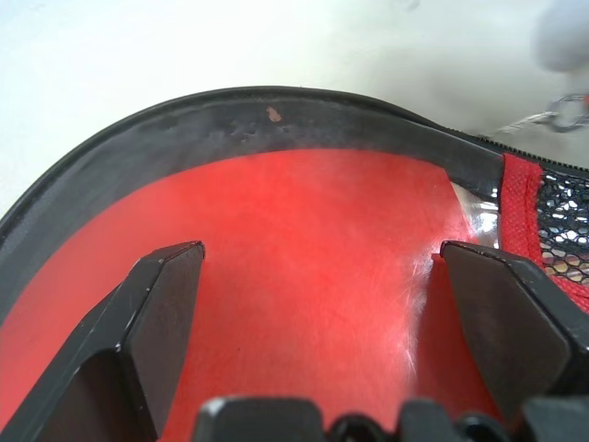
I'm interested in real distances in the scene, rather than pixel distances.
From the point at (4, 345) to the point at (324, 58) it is 16.8 centimetres.
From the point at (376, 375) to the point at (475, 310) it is 2.9 centimetres.
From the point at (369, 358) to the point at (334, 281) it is 2.2 centimetres.
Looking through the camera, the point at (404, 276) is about 10.4 centimetres away.
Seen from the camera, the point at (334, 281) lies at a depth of 10.3 centimetres.
